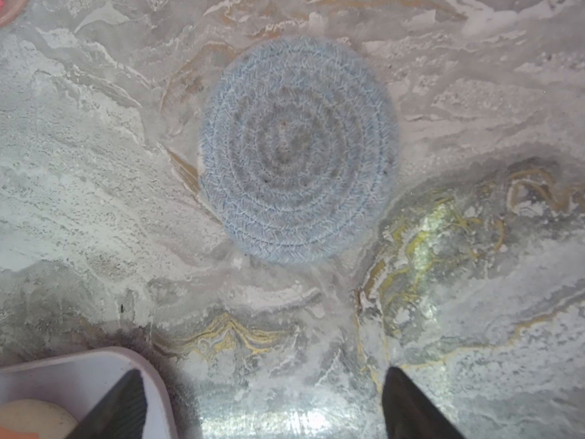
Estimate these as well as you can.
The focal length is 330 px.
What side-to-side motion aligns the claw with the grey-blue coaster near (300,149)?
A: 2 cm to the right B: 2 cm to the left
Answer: A
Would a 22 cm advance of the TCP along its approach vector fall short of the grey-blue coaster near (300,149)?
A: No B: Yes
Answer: A
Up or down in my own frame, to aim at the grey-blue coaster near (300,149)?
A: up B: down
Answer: A
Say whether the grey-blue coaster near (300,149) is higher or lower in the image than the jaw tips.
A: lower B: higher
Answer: B
